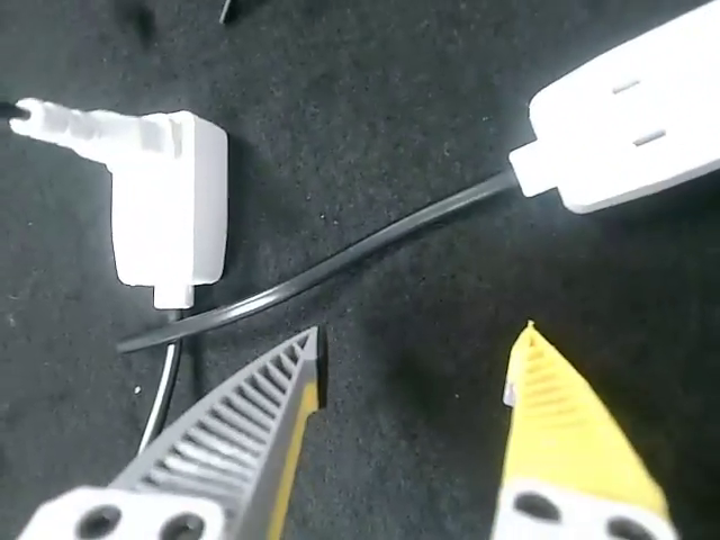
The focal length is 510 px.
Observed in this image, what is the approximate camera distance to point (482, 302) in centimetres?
12.9

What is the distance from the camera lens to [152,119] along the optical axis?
139 mm

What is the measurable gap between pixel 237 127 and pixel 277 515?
0.372 ft

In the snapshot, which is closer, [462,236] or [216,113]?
[462,236]

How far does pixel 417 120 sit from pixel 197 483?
0.103 meters

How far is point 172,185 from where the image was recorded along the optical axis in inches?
5.65

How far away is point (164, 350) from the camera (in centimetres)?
16.3

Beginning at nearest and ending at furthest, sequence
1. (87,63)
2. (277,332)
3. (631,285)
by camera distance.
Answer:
1. (631,285)
2. (277,332)
3. (87,63)

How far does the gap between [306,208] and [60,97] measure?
10.9cm

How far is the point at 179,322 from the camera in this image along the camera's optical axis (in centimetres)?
15.8

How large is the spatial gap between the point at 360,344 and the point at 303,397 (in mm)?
37

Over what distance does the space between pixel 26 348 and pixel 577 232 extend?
18.5 cm

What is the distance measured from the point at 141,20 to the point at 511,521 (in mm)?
183

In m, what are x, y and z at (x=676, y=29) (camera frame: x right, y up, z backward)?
(0.065, 0.046, -0.101)

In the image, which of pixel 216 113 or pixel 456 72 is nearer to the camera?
pixel 456 72

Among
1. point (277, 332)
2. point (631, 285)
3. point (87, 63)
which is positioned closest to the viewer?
point (631, 285)

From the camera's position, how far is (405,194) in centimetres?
13.8

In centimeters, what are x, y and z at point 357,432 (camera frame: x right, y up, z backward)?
(0.3, -4.6, -13.8)

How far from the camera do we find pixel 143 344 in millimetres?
165

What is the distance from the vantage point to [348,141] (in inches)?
5.73

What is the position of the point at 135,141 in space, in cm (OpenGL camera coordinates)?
(-5.5, 3.2, -13.4)

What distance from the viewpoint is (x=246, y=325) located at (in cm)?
15.2

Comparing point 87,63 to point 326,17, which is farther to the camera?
point 87,63
